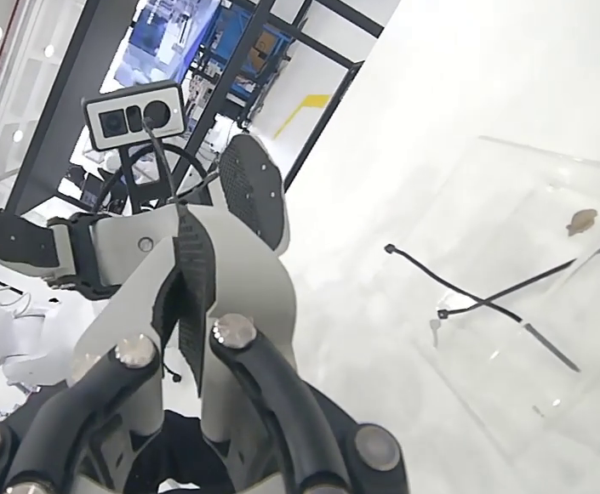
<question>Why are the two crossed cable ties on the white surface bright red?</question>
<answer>They are black, not red.</answer>
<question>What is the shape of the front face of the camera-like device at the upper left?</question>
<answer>Rectangular with rounded corners</answer>
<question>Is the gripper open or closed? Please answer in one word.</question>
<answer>Closed</answer>
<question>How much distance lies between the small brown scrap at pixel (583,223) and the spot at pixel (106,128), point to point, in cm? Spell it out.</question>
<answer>Twenty-seven centimetres</answer>
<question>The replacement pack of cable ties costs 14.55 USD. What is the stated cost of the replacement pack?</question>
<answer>14.55 USD</answer>
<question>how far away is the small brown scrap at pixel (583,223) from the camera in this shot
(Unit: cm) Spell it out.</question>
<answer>Twenty-three centimetres</answer>
